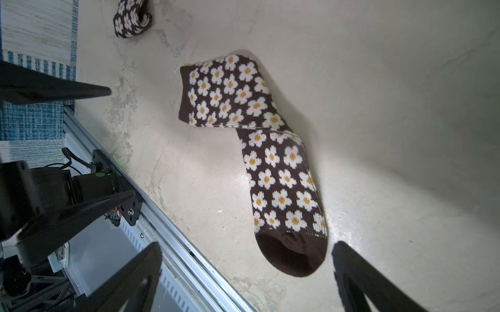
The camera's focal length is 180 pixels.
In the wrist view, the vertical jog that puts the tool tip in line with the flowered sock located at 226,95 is 2 in up.
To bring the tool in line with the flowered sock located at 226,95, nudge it left.
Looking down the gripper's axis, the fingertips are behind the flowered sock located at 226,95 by 6 in.
